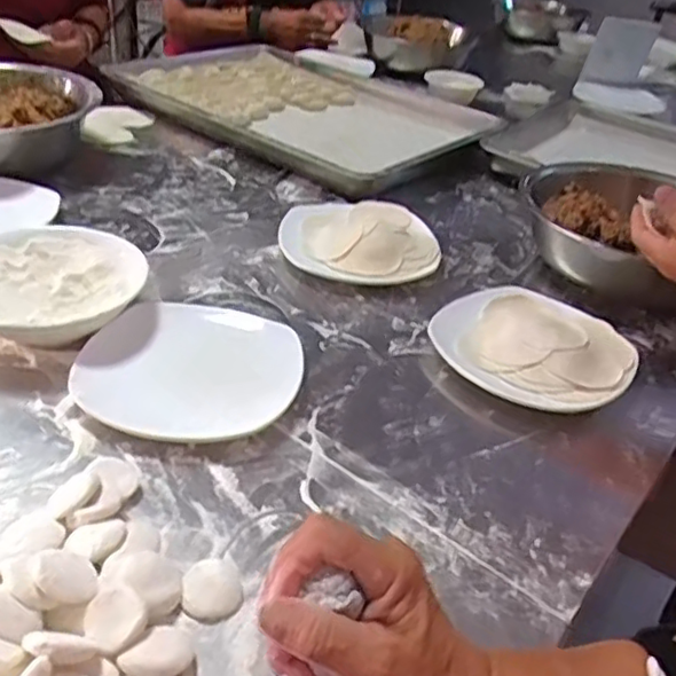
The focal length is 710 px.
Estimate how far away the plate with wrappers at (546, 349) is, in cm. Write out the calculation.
Edge pixels: (437, 312), (625, 391)
True size ≈ 19.5 cm
Apparent size = sqrt((625 - 437)^2 + (391 - 312)^2) = 204 px
Depth = focal length * true size / apparent size = 710 * 19.5 / 204 = 67.9 cm
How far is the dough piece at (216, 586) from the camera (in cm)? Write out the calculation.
Edge pixels: (212, 558), (212, 622)
True size ≈ 4.0 cm
Apparent size = 622 - 558 = 64 px
Depth = focal length * true size / apparent size = 710 * 4.0 / 64 = 44.4 cm
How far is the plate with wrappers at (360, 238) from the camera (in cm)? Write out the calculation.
Edge pixels: (278, 245), (439, 245)
True size ≈ 18.9 cm
Apparent size = 439 - 278 = 161 px
Depth = focal length * true size / apparent size = 710 * 18.9 / 161 = 83.3 cm
